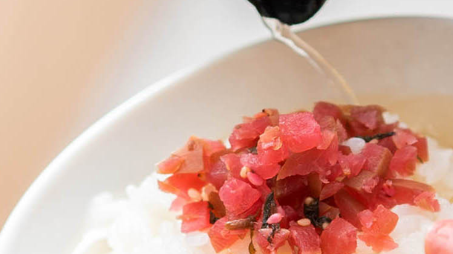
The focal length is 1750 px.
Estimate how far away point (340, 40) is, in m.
0.342
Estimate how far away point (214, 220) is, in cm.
32.0
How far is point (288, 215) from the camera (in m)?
0.311
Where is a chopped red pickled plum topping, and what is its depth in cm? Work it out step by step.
Position in the image: (294, 197)
Opposite edges: (185, 232), (426, 145)
Apparent size = √((426 − 185)² + (232 − 145)²) = 256 px
Actual size ≈ 4.6 cm
Depth = focal length × actual size ÷ apparent size = 1750 × 4.6 ÷ 256 = 31.4 cm
